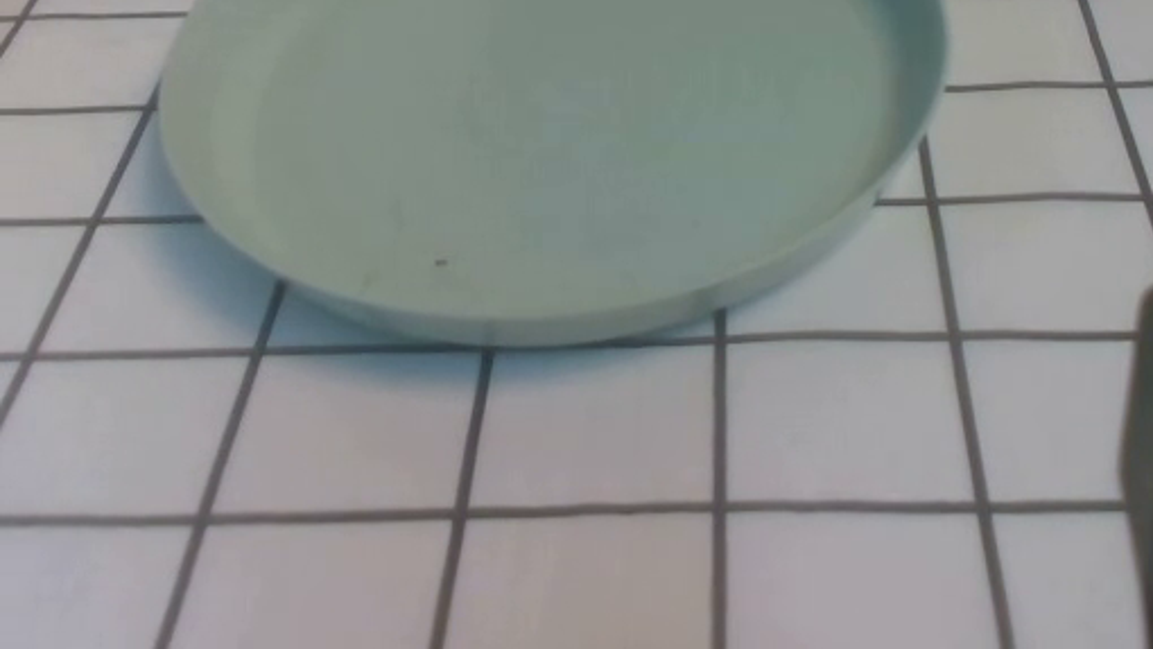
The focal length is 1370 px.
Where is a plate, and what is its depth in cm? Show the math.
Pixel: (550, 89)
Edge pixels: (161, 89), (939, 89)
Apparent span = 939 − 161 = 778 px
True span ≈ 18.7 cm
Depth = focal length × true span ÷ apparent span = 1370 × 18.7 ÷ 778 = 32.9 cm
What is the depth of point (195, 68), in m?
0.342
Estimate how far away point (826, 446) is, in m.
0.268
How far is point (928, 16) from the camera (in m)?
0.346
